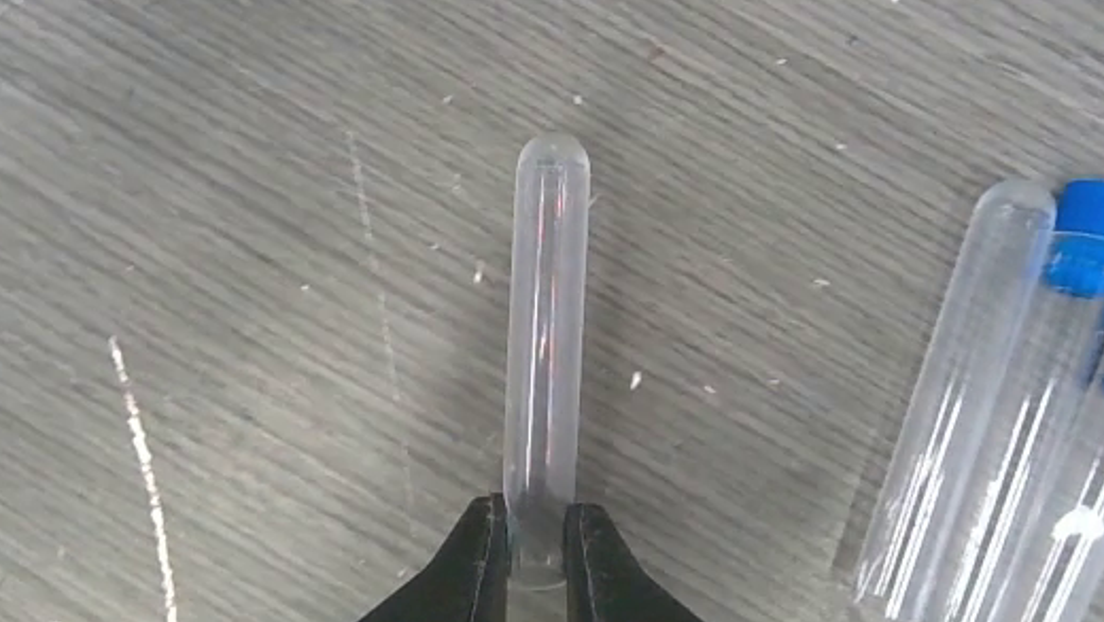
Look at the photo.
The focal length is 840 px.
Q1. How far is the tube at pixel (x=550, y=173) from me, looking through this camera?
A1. It's 147 millimeters away.

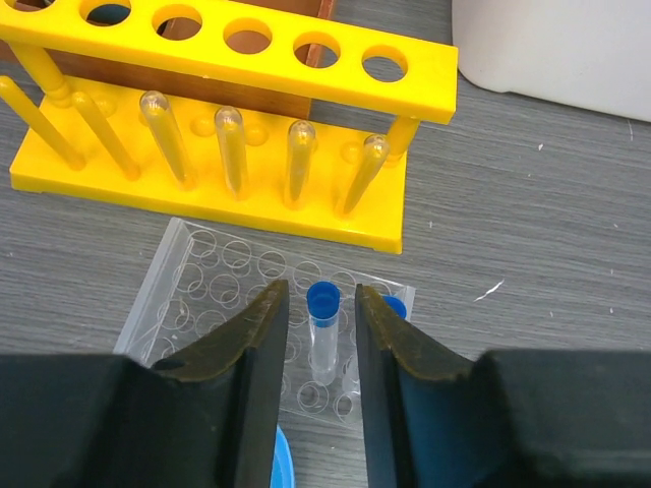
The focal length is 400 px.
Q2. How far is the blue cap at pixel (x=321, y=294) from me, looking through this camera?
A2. It's 148 millimeters away.

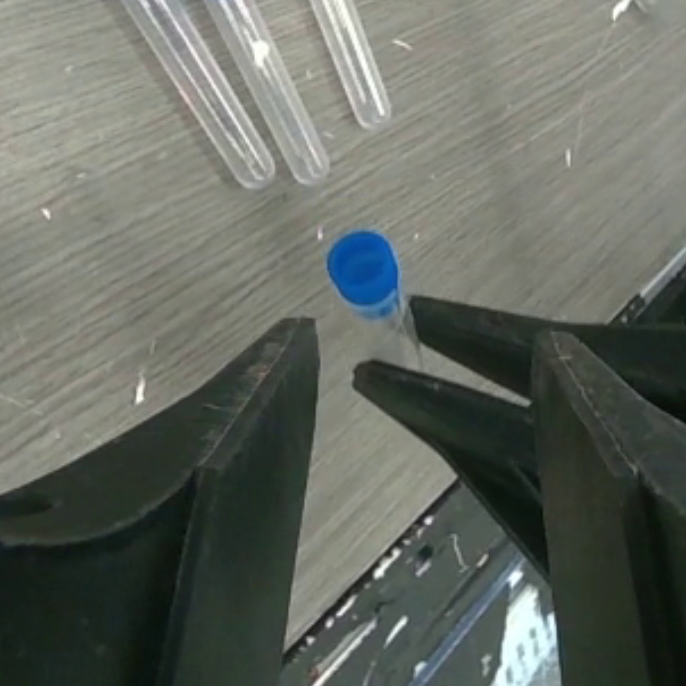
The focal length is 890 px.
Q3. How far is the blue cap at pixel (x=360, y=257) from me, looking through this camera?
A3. It's 170 millimeters away.

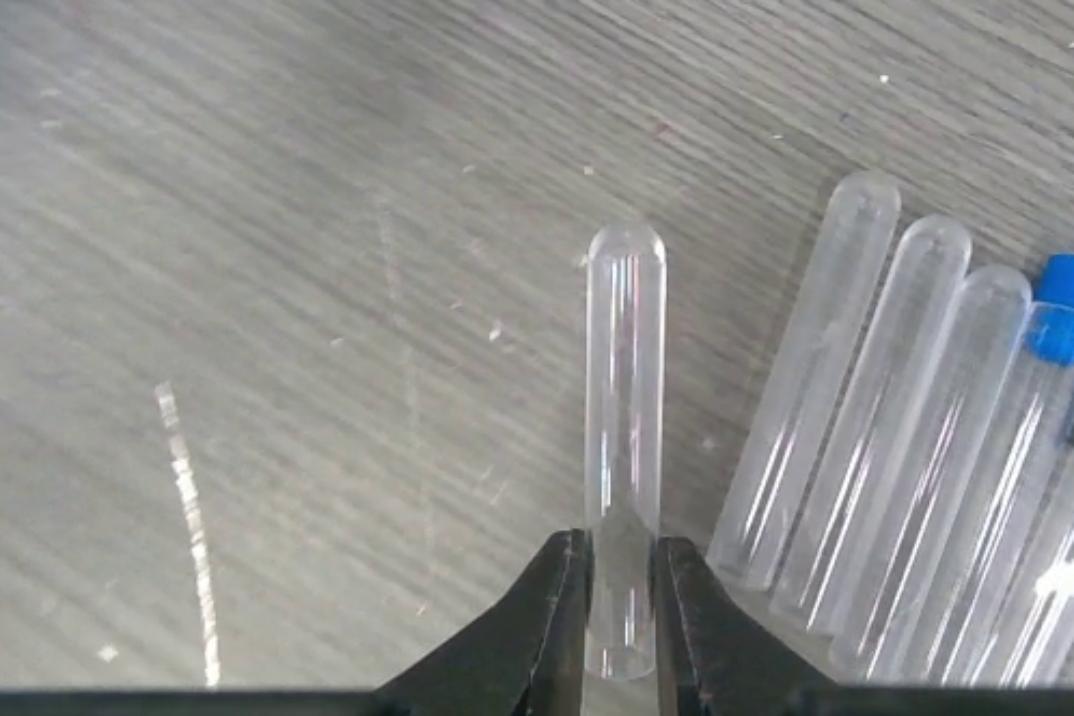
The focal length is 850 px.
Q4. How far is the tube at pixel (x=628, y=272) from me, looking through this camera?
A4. It's 161 millimeters away.

